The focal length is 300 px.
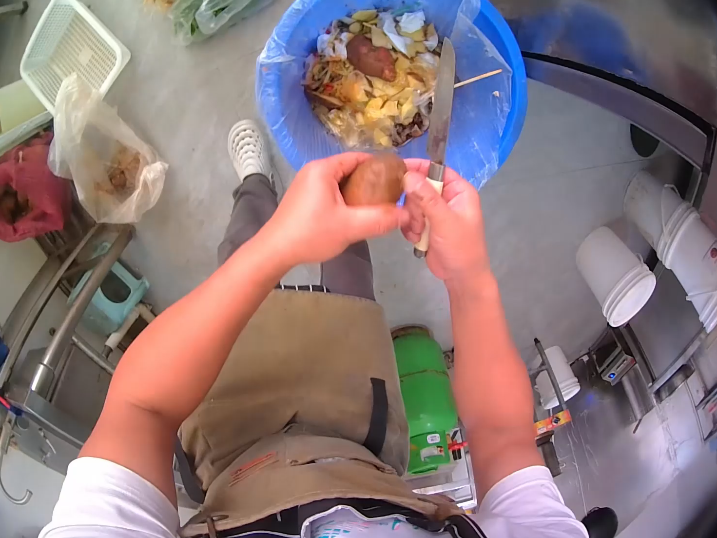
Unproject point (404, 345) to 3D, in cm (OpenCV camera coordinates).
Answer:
(20.6, 33.5, 129.0)

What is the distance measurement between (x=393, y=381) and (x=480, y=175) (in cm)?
37.7

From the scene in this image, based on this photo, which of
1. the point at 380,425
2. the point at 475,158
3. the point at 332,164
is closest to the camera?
the point at 332,164

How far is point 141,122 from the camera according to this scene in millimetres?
635

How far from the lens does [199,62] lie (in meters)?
0.579

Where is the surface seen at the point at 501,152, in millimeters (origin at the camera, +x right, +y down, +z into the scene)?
(248, -193, 443)

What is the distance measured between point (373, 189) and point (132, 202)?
32.47 inches

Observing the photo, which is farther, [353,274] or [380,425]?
[353,274]

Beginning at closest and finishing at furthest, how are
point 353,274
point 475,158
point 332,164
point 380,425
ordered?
point 332,164 → point 380,425 → point 475,158 → point 353,274

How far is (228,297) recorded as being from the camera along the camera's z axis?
0.224 meters

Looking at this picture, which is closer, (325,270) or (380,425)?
(380,425)

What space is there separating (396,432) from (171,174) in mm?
918

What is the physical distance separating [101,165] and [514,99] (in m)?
1.047

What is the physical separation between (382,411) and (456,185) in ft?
1.117

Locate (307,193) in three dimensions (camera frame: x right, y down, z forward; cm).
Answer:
(-4.1, -6.2, 23.7)

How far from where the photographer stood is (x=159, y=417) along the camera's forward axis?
0.649 feet

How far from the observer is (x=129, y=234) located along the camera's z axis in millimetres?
833

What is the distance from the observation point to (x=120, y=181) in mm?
723

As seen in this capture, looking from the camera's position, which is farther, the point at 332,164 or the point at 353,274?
the point at 353,274

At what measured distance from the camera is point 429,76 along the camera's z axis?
498mm

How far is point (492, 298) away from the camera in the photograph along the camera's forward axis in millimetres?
275

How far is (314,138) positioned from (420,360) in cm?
99.7

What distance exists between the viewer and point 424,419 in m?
1.143
